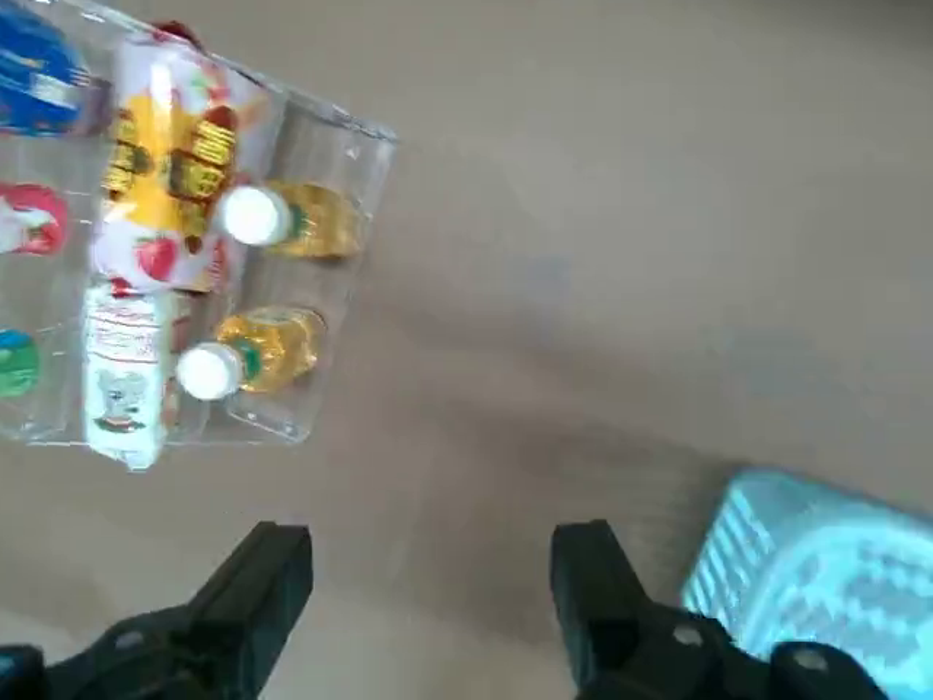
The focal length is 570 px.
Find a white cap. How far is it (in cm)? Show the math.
Position in the image: (209, 371)
Opposite edges: (177, 371), (242, 371)
Apparent size = 242 - 177 = 65 px
Actual size ~ 4.5 cm
Depth = focal length * actual size / apparent size = 570 * 4.5 / 65 = 39.5 cm
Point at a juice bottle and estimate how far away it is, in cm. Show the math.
Position in the image: (264, 349)
Opposite edges: (245, 313), (256, 391)
Apparent size = sqrt((256 - 245)**2 + (391 - 313)**2) = 79 px
Actual size ~ 6.9 cm
Depth = focal length * actual size / apparent size = 570 * 6.9 / 79 = 49.8 cm
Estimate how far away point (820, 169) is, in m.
0.48
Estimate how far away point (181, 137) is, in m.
0.38
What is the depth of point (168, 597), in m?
0.64
